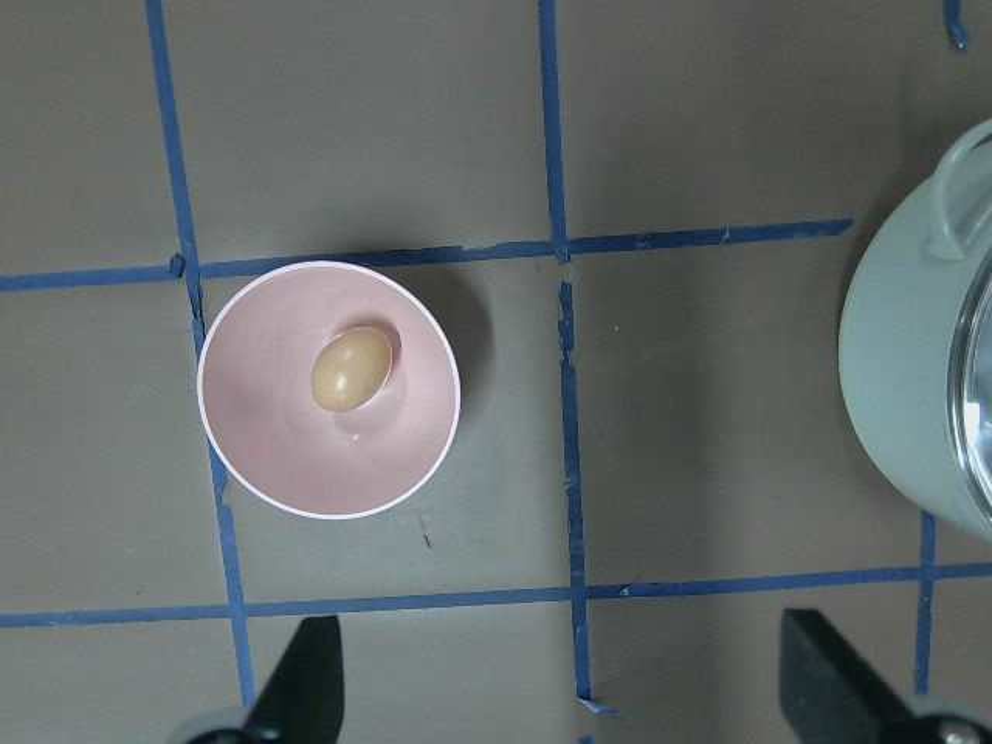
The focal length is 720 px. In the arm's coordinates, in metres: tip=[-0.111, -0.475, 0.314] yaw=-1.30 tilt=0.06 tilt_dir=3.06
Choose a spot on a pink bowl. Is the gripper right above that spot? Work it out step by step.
Pink bowl: pixel (318, 464)
Going straight down, the gripper lands at: (529, 382)
Error right in the image ≈ -0.134 m
Error up in the image ≈ -0.046 m
Image right, in the arm's axes = (cos(yaw), sin(yaw)) = (cos(-1.30), sin(-1.30)) = (0.267, -0.964)
Image up, in the arm's axes = (-sin(yaw), cos(yaw)) = (0.964, 0.267)
Move = error right · image right + error up · image up = -0.134 · (0.267, -0.964) + (-0.046) · (0.964, 0.267) = (-0.080, 0.117) m
Goal = tip + move = (-0.111, -0.475) + (-0.080, 0.117) = (-0.191, -0.358) m
Distance to move = √((-0.080)² + 0.117²) = 0.142 m
Lined up (within 0.02 m)? 0.142 ≥ 0.02, so no
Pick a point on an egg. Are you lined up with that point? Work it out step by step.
Egg: pixel (352, 365)
Going straight down, the gripper lands at: (529, 382)
Error right in the image ≈ -0.107 m
Error up in the image ≈ 0.019 m
Image right, in the arm's axes = (cos(yaw), sin(yaw)) = (cos(-1.30), sin(-1.30)) = (0.267, -0.964)
Image up, in the arm's axes = (-sin(yaw), cos(yaw)) = (0.964, 0.267)
Move = error right · image right + error up · image up = -0.107 · (0.267, -0.964) + 0.019 · (0.964, 0.267) = (-0.010, 0.108) m
Goal = tip + move = (-0.111, -0.475) + (-0.010, 0.108) = (-0.121, -0.367) m
Distance to move = √((-0.010)² + 0.108²) = 0.108 m
Lined up (within 0.02 m)? 0.108 ≥ 0.02, so no
